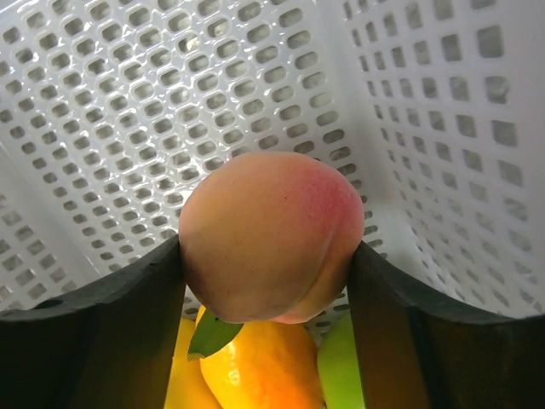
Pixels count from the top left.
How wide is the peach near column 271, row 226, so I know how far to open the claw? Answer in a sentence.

It measures about 6.6 centimetres.

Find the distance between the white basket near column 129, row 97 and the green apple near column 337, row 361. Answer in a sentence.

I'd say 16.6 centimetres.

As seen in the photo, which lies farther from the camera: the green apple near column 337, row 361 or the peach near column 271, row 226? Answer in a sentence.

The green apple is further.

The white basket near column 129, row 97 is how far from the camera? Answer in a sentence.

Its depth is about 16.7 centimetres.

